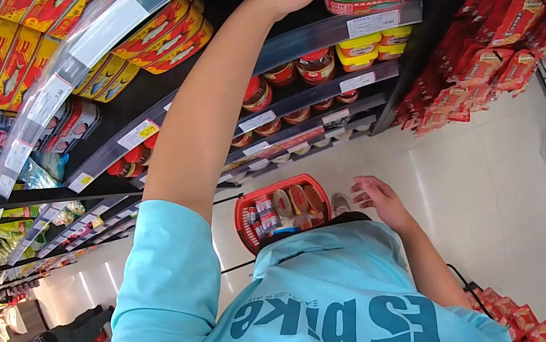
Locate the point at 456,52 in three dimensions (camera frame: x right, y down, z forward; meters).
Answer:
(0.345, -0.247, 0.360)

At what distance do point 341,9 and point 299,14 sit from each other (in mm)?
63

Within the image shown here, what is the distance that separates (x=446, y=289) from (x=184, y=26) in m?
0.633

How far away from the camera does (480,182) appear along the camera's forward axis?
115.0 centimetres

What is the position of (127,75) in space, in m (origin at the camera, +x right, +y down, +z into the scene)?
(-0.291, -0.198, 0.423)

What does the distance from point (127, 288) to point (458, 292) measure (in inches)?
20.91

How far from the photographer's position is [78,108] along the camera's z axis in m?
0.405

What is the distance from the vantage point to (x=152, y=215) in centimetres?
24.5

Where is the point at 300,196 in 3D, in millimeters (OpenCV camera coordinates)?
(132, 123, 1213)

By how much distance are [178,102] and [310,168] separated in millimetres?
1325

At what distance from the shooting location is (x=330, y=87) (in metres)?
0.586

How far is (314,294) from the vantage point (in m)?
0.304

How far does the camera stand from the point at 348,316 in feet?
0.839

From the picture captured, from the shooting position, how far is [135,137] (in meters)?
0.444

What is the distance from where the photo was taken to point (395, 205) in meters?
0.466

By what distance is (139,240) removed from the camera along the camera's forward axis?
231 mm

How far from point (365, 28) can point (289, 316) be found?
0.424 m
